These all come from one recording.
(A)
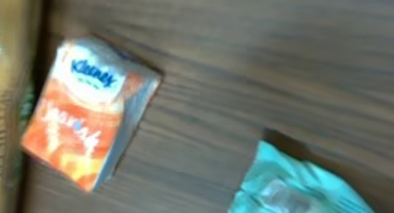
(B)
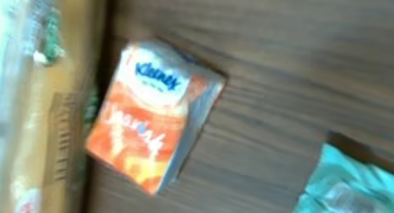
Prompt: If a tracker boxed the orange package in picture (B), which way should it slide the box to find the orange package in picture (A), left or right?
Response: left

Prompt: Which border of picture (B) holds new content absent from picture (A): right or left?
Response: left

